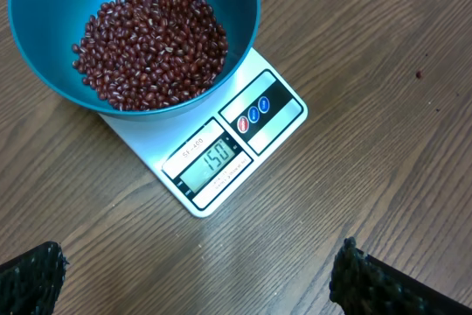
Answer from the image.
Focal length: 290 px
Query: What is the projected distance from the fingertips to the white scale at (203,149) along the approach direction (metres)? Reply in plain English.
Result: The gripper's remaining advance to be level with the white scale at (203,149) is 0.165 metres.
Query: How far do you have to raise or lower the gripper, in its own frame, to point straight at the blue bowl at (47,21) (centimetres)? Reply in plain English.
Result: For the arm to point straight at the blue bowl at (47,21), its up/down shift in gripper coordinates is 7.2 centimetres up.
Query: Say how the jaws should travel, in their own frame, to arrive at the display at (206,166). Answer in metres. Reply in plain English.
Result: The TCP reaches the display at (206,166) after a tool-frame translation of 0.003 metres right, 0.048 metres down and 0.158 metres forward.
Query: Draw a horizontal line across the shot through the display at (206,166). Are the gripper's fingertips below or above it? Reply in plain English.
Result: In the shot, the gripper's fingertips are below the display at (206,166).
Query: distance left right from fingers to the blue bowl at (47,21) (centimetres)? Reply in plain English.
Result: The side-to-side move that centers the gripper on the blue bowl at (47,21) is 11.8 centimetres left.
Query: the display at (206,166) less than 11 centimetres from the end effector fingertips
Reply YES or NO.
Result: NO
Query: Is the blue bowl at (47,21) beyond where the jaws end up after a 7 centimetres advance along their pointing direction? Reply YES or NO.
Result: YES
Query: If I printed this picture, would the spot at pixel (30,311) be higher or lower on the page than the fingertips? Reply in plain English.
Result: The spot at pixel (30,311) is lower in the picture.
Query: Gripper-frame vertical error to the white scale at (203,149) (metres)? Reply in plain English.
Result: The gripper's vertical error to the white scale at (203,149), expressed in its own frame, is 0.034 metres down.
